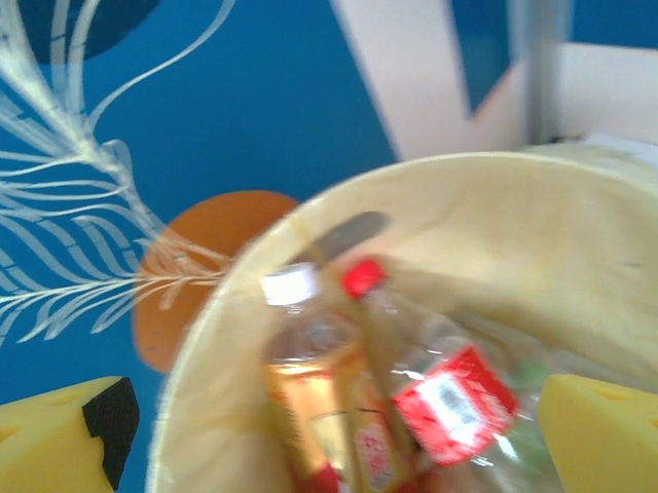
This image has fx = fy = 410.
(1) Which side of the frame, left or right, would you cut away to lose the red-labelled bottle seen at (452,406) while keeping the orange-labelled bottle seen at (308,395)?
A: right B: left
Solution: A
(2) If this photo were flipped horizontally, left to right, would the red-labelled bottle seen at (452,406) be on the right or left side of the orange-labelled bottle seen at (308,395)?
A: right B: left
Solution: B
